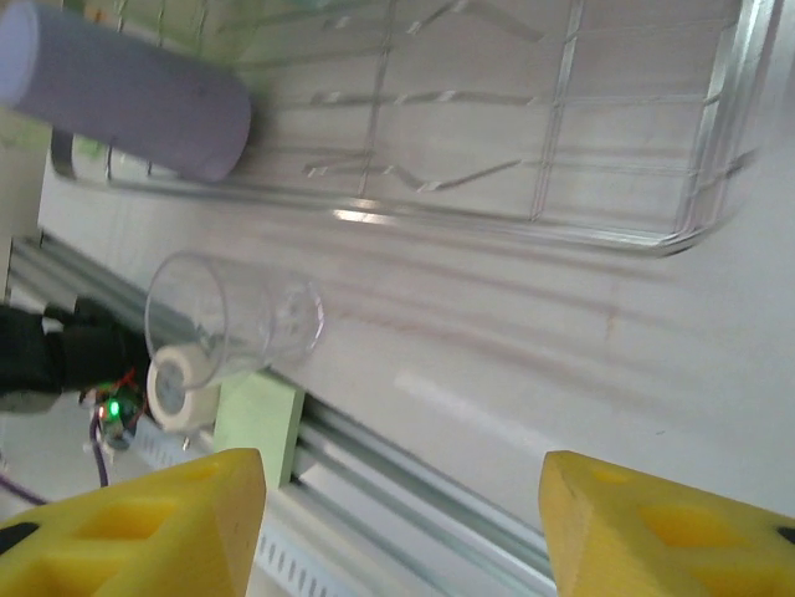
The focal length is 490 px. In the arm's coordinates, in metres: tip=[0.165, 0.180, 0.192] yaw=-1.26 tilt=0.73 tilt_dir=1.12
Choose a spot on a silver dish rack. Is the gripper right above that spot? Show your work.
Silver dish rack: pixel (584, 123)
Where the gripper would land: (594, 369)
Offset right in the picture ≈ -0.004 m
Offset up in the picture ≈ 0.125 m
Picture right, in the arm's axes = (cos(yaw), sin(yaw)) = (cos(-1.26), sin(-1.26)) = (0.306, -0.952)
Picture up, in the arm's axes = (-sin(yaw), cos(yaw)) = (0.952, 0.306)
Move = offset right × picture right + offset up × picture up = -0.004 × (0.306, -0.952) + 0.125 × (0.952, 0.306) = (0.118, 0.042) m
Goal = tip + move = (0.165, 0.180) + (0.118, 0.042) = (0.283, 0.222) m
Length of the move = √(0.118² + 0.042²) = 0.125 m
Lined up (within 0.02 m)? 0.125 ≥ 0.02, so no
